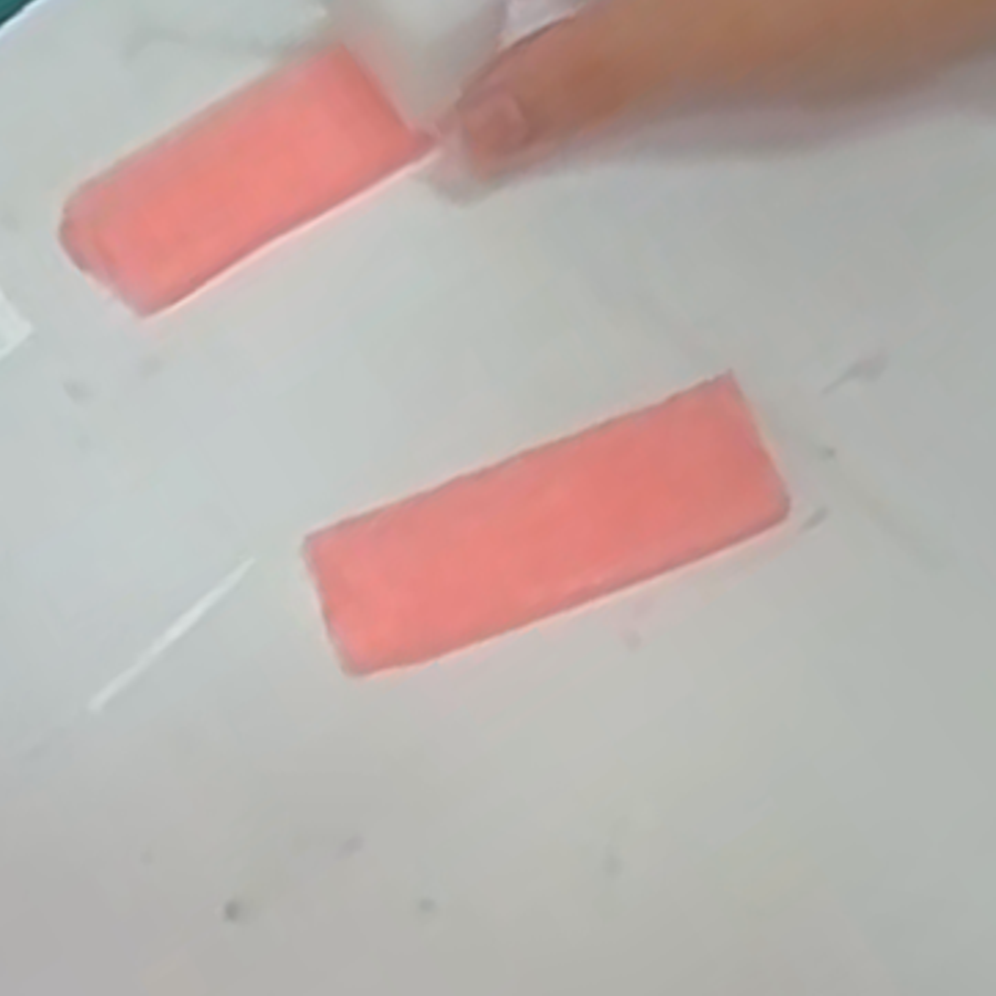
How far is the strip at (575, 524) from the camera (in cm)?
37.7
